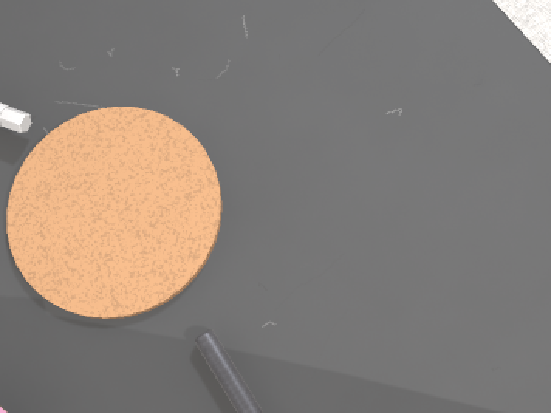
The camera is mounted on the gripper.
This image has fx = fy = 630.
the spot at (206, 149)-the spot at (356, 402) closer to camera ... The spot at (356, 402).
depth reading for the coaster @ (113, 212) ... 26.4 cm.
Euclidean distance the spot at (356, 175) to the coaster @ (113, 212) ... 10.4 cm.
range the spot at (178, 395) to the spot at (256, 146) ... 10.9 cm.
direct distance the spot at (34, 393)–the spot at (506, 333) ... 19.0 cm.
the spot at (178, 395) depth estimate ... 24.3 cm.
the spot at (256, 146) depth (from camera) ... 27.3 cm.
